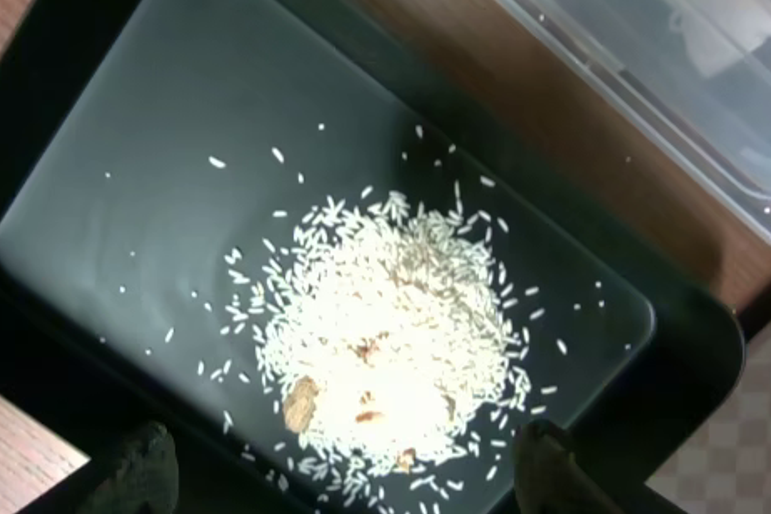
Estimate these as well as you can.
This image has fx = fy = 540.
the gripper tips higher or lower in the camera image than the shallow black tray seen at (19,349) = lower
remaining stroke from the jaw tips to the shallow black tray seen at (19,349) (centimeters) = 11.0
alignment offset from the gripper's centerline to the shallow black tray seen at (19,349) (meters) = 0.131 left, then 0.058 down
